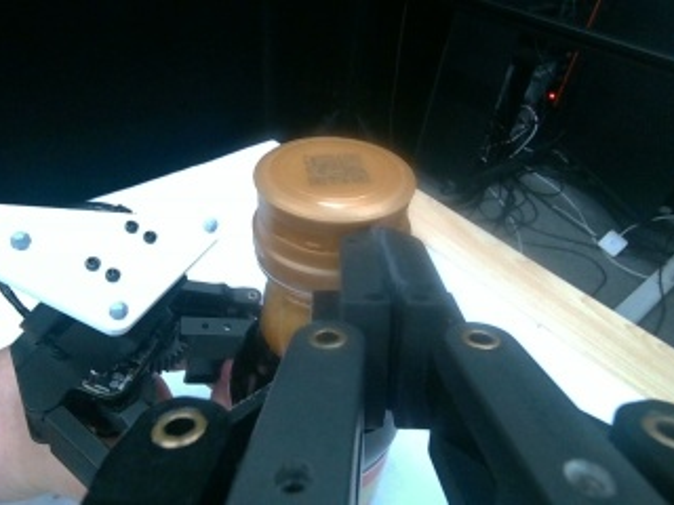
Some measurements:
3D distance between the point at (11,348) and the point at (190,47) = 94.9 centimetres
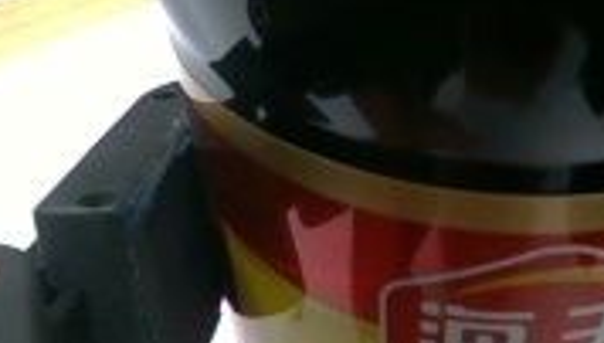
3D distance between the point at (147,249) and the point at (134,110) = 2.7 centimetres
